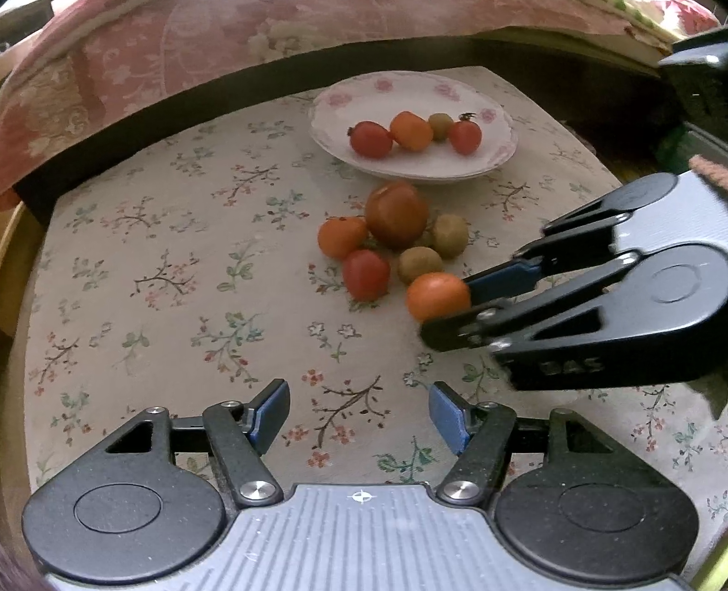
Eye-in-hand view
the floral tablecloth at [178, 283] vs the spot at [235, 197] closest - The floral tablecloth at [178, 283]
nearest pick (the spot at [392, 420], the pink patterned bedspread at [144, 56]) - The spot at [392, 420]
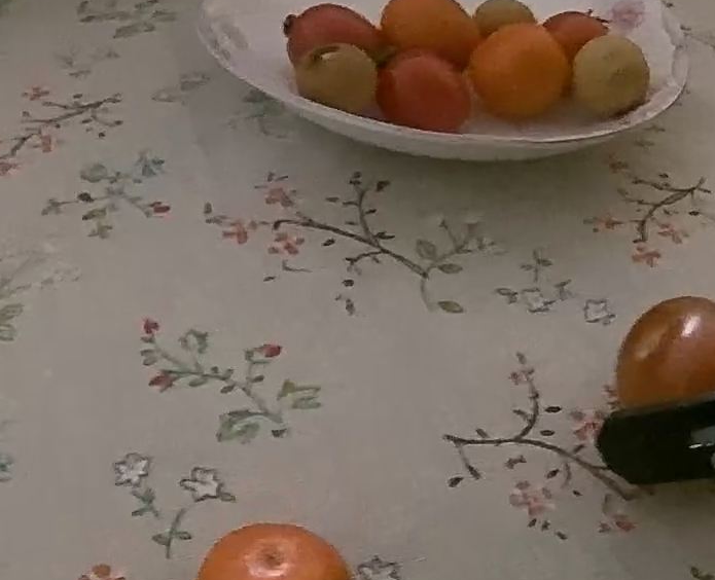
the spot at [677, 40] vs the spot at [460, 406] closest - The spot at [460, 406]
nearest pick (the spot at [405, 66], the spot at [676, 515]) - The spot at [676, 515]
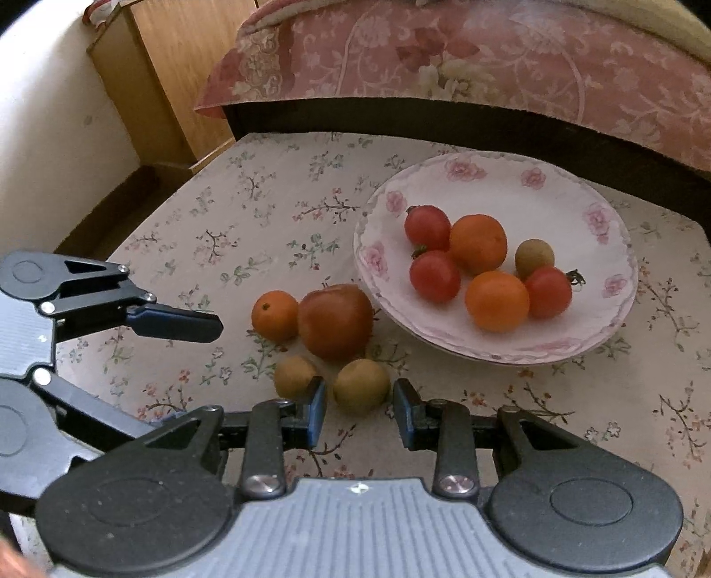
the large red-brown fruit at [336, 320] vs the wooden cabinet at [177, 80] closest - The large red-brown fruit
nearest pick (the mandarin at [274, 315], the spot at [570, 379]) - The spot at [570, 379]
